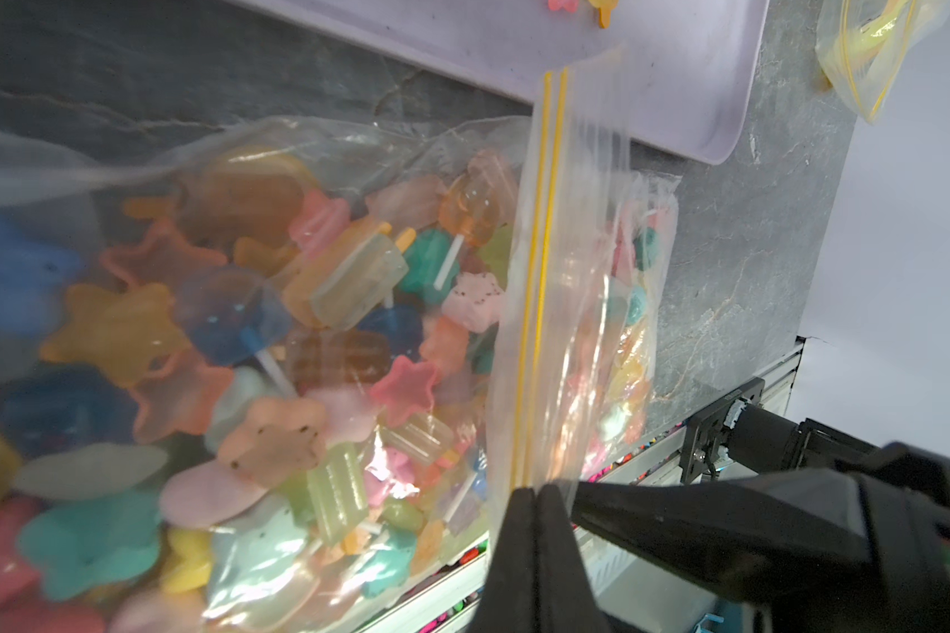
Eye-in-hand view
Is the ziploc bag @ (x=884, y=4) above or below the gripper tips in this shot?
above
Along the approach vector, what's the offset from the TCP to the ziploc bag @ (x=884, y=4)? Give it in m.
0.306 m
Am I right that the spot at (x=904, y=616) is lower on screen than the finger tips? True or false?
true
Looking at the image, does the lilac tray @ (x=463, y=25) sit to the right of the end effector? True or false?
false
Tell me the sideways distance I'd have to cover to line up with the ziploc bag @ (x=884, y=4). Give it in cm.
right: 28.9 cm
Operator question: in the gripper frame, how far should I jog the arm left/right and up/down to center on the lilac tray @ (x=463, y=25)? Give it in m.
left: 0.020 m / up: 0.106 m
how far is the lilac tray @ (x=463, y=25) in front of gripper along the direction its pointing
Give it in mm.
84 mm
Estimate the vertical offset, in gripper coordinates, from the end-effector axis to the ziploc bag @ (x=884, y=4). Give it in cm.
up: 14.8 cm
